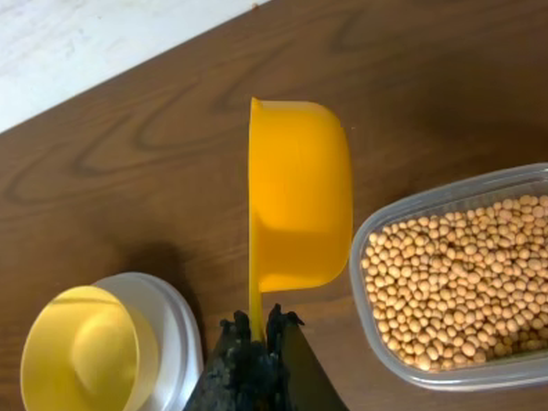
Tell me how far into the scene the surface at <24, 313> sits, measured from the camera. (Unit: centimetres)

48.6

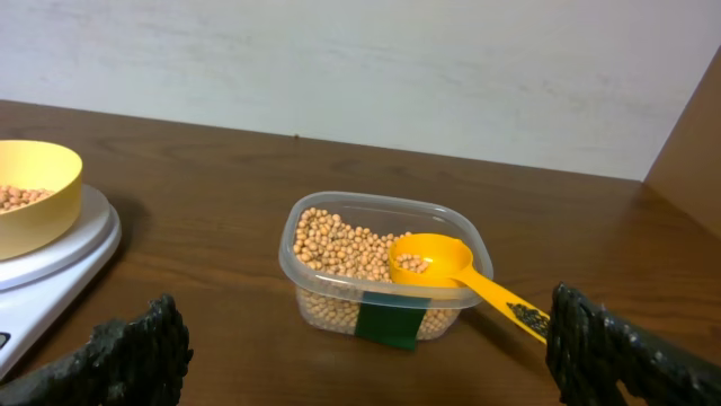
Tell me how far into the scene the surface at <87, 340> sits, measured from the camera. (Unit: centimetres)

25.5

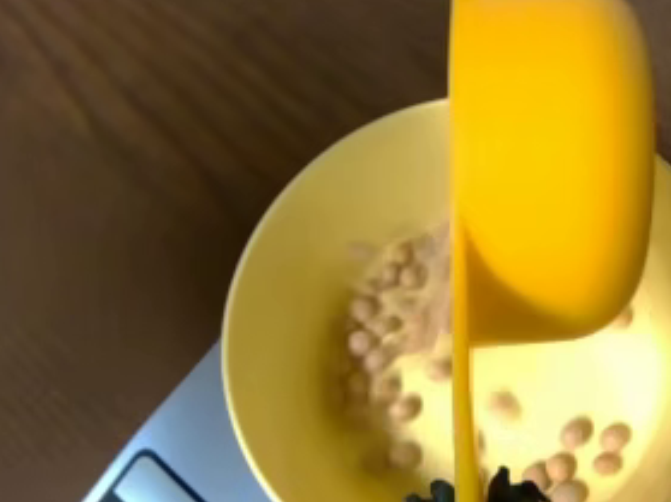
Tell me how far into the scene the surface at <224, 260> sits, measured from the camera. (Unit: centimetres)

29.9

